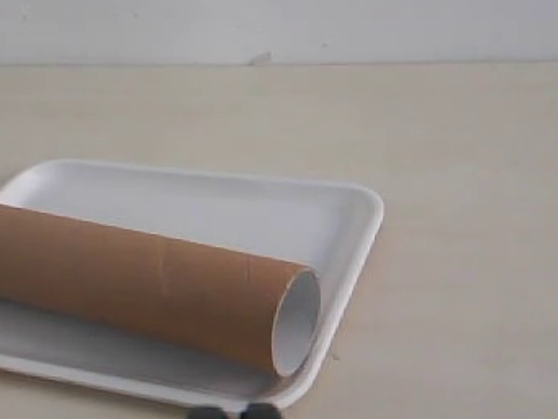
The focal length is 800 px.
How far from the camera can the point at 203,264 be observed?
371 mm

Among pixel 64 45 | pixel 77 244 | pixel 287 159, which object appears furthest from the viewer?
pixel 64 45

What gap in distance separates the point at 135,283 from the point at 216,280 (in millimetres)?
42

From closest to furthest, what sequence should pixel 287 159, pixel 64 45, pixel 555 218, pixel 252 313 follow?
pixel 252 313 < pixel 555 218 < pixel 287 159 < pixel 64 45

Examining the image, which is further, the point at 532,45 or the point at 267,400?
the point at 532,45

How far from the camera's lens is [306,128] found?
2.007 feet

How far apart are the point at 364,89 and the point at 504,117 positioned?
119mm

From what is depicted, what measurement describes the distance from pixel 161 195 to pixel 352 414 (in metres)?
0.23

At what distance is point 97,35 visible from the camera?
2.458 ft

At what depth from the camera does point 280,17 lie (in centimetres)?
69.3

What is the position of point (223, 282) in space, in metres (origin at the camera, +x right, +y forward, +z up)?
(-0.025, 0.361, -0.033)

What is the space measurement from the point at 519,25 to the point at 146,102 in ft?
1.00

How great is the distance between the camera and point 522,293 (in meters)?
0.42

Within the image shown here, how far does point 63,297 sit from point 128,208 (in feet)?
0.47

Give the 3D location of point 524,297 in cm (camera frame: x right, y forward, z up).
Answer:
(12.6, 42.0, -4.5)

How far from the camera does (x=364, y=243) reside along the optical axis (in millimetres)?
464

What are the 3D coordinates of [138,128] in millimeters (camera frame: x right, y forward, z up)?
(-113, 646, 65)

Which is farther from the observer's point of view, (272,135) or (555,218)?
(272,135)

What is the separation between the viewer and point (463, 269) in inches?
17.53

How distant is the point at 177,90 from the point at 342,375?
384 mm

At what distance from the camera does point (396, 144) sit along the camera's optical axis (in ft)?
1.88

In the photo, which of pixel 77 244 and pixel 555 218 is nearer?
pixel 77 244

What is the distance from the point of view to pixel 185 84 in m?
0.71
